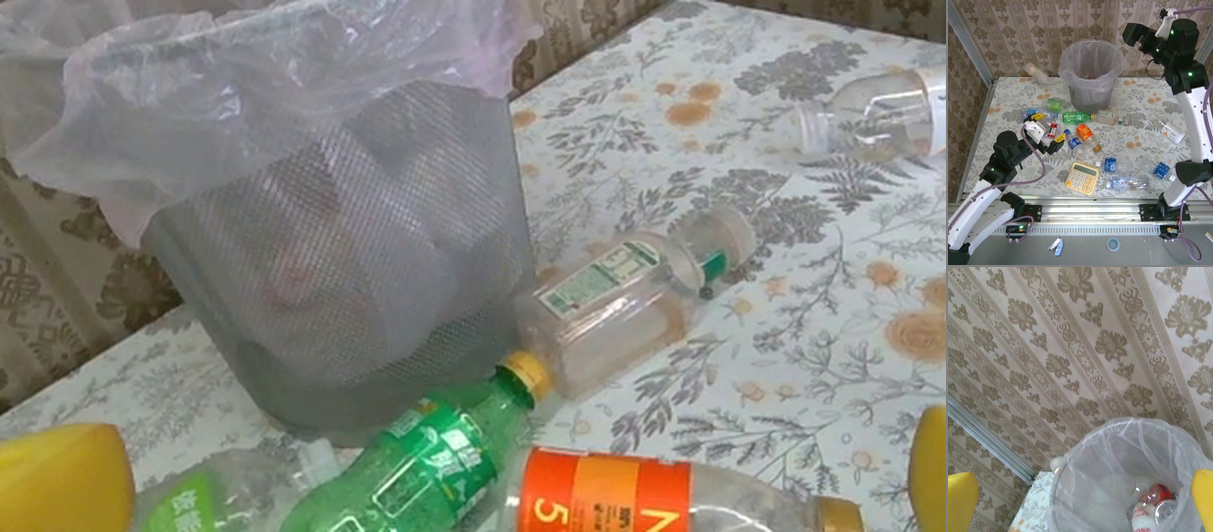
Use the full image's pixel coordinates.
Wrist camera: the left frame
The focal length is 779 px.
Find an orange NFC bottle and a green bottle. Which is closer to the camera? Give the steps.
Orange NFC bottle: at (682, 529), depth ≈ 33.2 cm
Green bottle: at (403, 479), depth ≈ 38.3 cm
Depths: 33.2 < 38.3
Closer to the camera: orange NFC bottle
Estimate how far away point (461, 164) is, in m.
0.40
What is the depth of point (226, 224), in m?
0.36
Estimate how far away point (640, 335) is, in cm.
46.6
